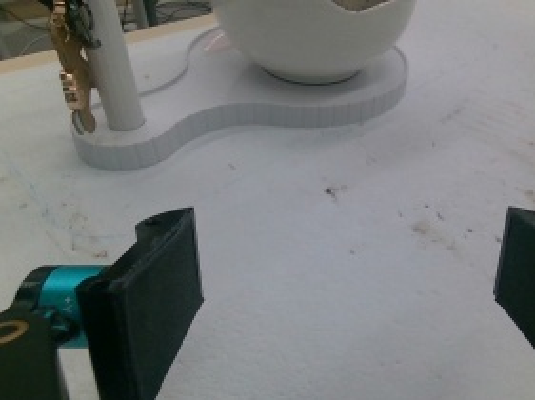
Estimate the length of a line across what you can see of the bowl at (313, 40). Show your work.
Real span ≈ 10.3 cm
Edge pixels: (233, 41), (395, 41)
Span in pixels = 395 - 233 = 162 px
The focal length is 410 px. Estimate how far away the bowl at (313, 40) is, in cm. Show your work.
Depth = focal length * real span / span in pixels = 410 * 10.3 / 162 = 26.1 cm
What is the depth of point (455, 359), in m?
0.157
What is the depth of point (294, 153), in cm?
24.8
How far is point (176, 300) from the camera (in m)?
0.089
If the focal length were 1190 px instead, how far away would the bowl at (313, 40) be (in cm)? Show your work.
Depth = focal length * real span / span in pixels = 1190 * 10.3 / 162 = 75.7 cm
